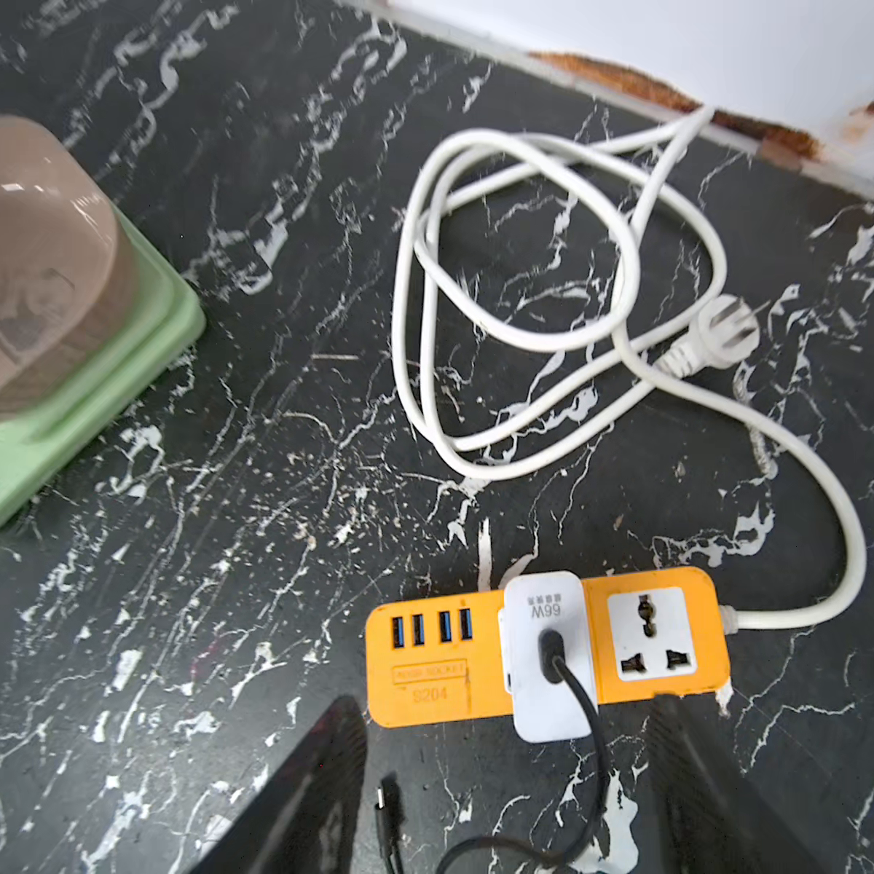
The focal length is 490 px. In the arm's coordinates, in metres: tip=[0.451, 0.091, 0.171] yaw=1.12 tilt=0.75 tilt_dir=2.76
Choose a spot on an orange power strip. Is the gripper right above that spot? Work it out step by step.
Orange power strip: at (435, 693)
Where the gripper would land: (524, 669)
Gap right in the picture ≈ -0.040 m
Gap up in the picture ≈ -0.016 m
Picture right, in the arm's axes = (cos(yaw), sin(yaw)) = (cos(1.12), sin(1.12)) = (0.436, 0.900)
Picture up, in the arm's axes = (-sin(yaw), cos(yaw)) = (-0.900, 0.436)
Move = gap right · picture right + gap up · picture up = -0.040 · (0.436, 0.900) + (-0.016) · (-0.900, 0.436) = (-0.003, -0.043) m
Target = tip + move = (0.451, 0.091) + (-0.003, -0.043) = (0.448, 0.048) m
Length of the move = √((-0.003)² + (-0.043)²) = 0.043 m
Lined up (within 0.02 m)? 0.043 ≥ 0.02, so no
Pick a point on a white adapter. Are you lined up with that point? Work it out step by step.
White adapter: at (545, 606)
Where the gripper would land: (524, 669)
Gap right in the picture ≈ 0.007 m
Gap up in the picture ≈ 0.019 m
Picture right, in the arm's axes = (cos(yaw), sin(yaw)) = (cos(1.12), sin(1.12)) = (0.436, 0.900)
Picture up, in the arm's axes = (-sin(yaw), cos(yaw)) = (-0.900, 0.436)
Move = gap right · picture right + gap up · picture up = 0.007 · (0.436, 0.900) + 0.019 · (-0.900, 0.436) = (-0.014, 0.015) m
Target = tip + move = (0.451, 0.091) + (-0.014, 0.015) = (0.437, 0.106) m
Length of the move = √((-0.014)² + 0.015²) = 0.021 m
Lined up (within 0.02 m)? 0.021 ≥ 0.02, so no
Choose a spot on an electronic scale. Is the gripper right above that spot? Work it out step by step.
Electronic scale: at (57, 424)
Where the gripper would land: (524, 669)
Gap right in the picture ≈ -0.257 m
Gap up in the picture ≈ 0.104 m
Picture right, in the arm's axes = (cos(yaw), sin(yaw)) = (cos(1.12), sin(1.12)) = (0.436, 0.900)
Picture up, in the arm's axes = (-sin(yaw), cos(yaw)) = (-0.900, 0.436)
Move = gap right · picture right + gap up · picture up = -0.257 · (0.436, 0.900) + 0.104 · (-0.900, 0.436) = (-0.206, -0.186) m
Target = tip + move = (0.451, 0.091) + (-0.206, -0.186) = (0.245, -0.095) m
Length of the move = √((-0.206)² + (-0.186)²) = 0.278 m
Lined up (within 0.02 m)? 0.278 ≥ 0.02, so no
